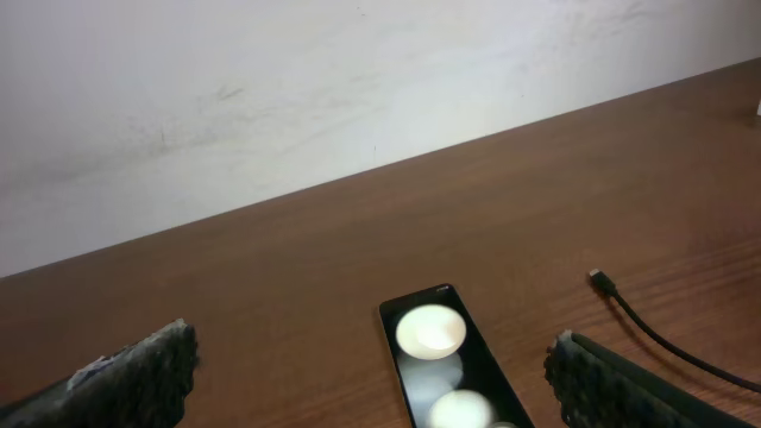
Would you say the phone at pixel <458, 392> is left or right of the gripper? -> Right for the phone at pixel <458, 392>.
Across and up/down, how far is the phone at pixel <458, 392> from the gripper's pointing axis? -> Move the gripper 2.1 in to the right and 6.1 in down.
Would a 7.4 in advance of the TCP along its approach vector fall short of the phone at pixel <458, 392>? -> no
